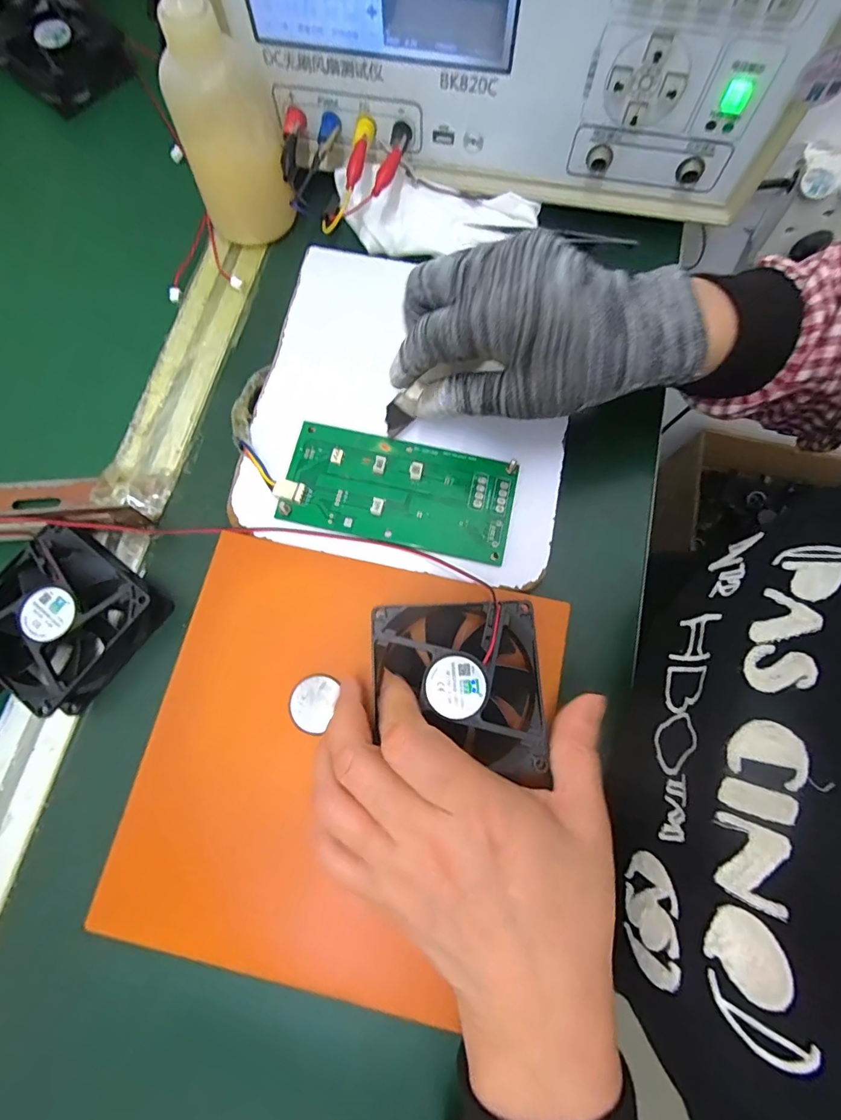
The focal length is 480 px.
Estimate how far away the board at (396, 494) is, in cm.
28.1
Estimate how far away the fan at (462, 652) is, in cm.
23.7
